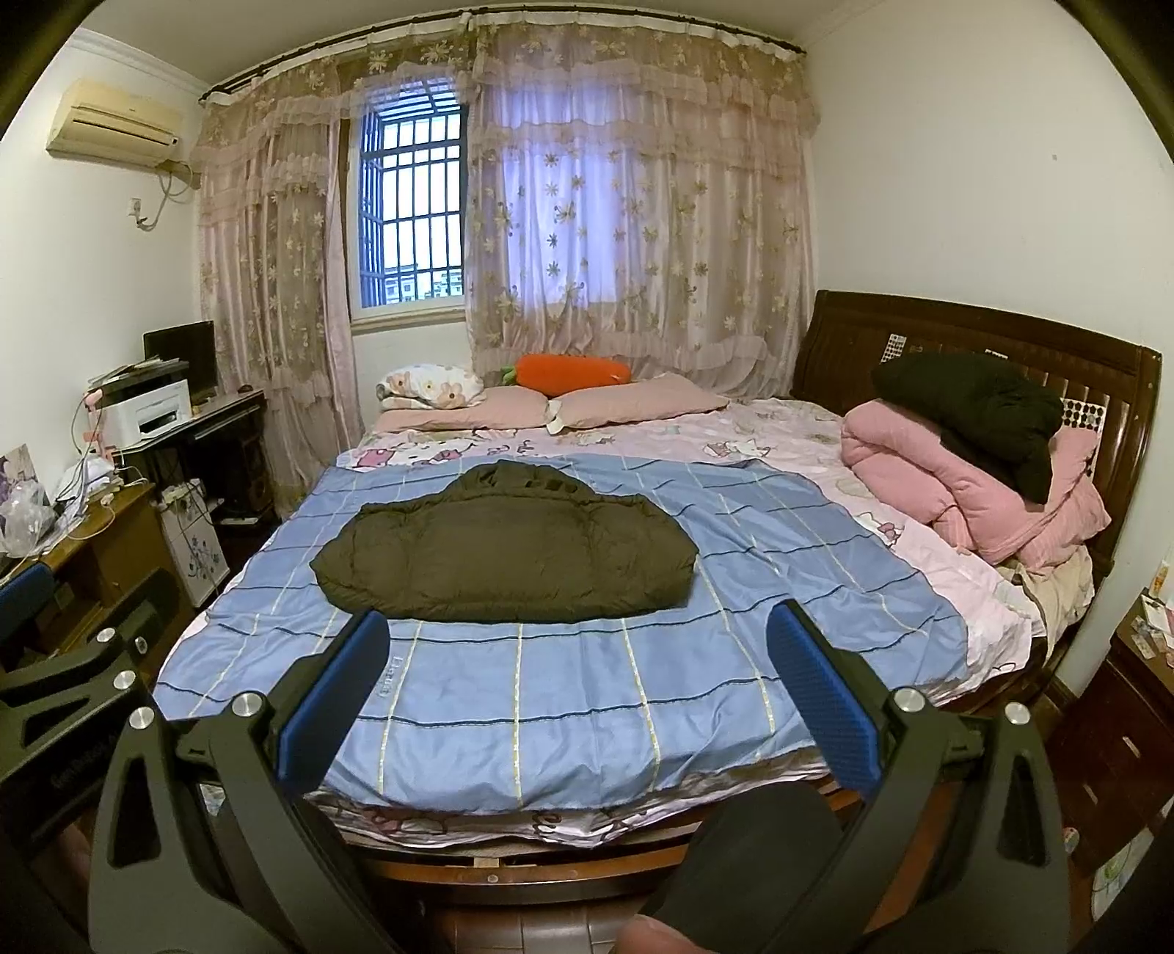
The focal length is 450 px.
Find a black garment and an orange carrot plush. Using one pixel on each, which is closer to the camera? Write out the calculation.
Black garment: pixel (515, 541), depth ≈ 73.1 cm
Orange carrot plush: pixel (552, 376), depth ≈ 186.9 cm
Compare the depths: 73.1 < 186.9
Closer to the camera: black garment
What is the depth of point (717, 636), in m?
0.61
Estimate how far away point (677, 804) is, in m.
0.44
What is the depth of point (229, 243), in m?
1.48
